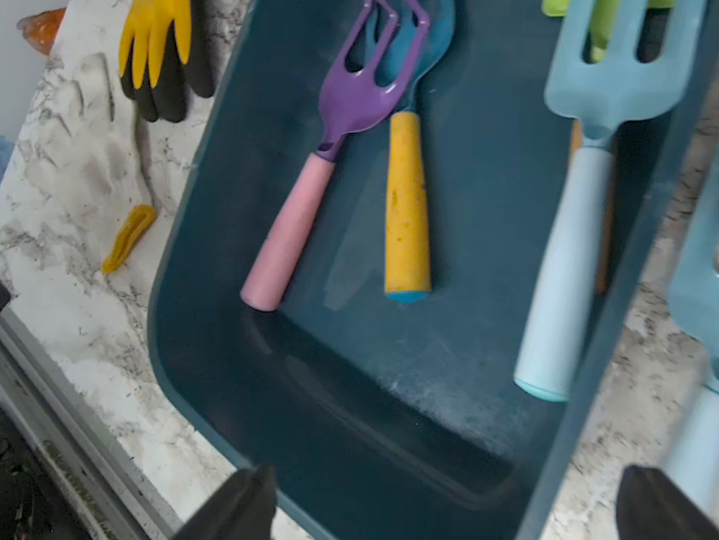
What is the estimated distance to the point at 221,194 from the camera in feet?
1.05

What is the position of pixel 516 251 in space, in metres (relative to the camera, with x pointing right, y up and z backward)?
(0.086, 0.009, -0.260)

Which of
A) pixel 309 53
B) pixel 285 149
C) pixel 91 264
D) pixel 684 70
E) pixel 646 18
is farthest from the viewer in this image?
pixel 91 264

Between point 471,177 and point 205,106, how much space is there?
24.5 cm

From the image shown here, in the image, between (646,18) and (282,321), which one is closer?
(646,18)

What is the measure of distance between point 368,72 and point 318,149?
55 mm

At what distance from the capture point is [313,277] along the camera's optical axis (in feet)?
1.11

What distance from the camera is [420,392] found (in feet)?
0.95

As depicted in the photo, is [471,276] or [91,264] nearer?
[471,276]

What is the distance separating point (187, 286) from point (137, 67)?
8.60 inches

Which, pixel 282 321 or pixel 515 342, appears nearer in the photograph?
pixel 515 342

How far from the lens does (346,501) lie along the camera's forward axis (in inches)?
10.04

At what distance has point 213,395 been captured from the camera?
0.990 feet

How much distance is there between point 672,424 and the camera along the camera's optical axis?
8.54 inches

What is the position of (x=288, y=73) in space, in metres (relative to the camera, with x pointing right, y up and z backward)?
(-0.043, 0.116, -0.313)

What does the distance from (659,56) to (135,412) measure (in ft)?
1.44

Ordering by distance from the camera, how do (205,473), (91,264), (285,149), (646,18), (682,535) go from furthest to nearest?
(91,264), (205,473), (285,149), (646,18), (682,535)

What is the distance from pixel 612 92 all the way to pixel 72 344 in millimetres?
484

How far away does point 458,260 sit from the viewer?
279 millimetres

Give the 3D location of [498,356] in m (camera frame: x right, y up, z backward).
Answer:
(0.075, -0.043, -0.263)

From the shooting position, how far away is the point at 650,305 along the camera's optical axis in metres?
0.23

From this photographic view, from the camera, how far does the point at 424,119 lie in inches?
11.65

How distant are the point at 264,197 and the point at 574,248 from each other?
0.21 m
